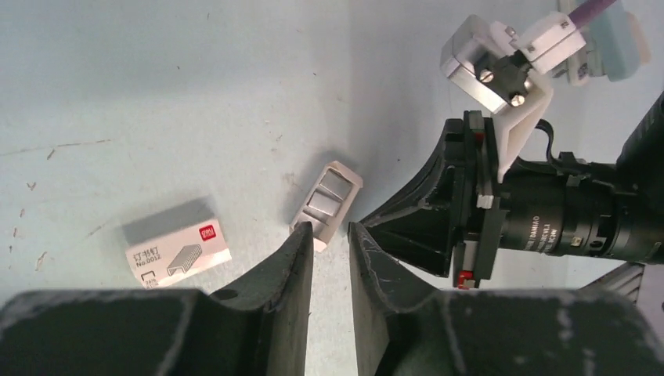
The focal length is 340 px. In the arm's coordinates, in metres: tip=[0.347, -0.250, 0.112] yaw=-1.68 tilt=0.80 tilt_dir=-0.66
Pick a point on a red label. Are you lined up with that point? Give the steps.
Red label: at (208, 234)
Spot straight below the gripper: (261, 186)
Offset right in the image: about -0.041 m
Offset up in the image: about -0.024 m
Image right, in the arm's axes = (cos(yaw), sin(yaw)) = (cos(-1.68), sin(-1.68)) = (-0.109, -0.994)
Image up, in the arm's axes = (-sin(yaw), cos(yaw)) = (0.994, -0.109)
Move = offset right * image right + offset up * image up = -0.041 * (-0.109, -0.994) + (-0.024) * (0.994, -0.109) = (-0.019, 0.043) m
Goal = tip + move = (0.347, -0.250) + (-0.019, 0.043) = (0.328, -0.207) m
Distance to move = sqrt((-0.019)^2 + 0.043^2) = 0.047 m
Lined up (within 0.02 m)? 0.047 >= 0.02, so no
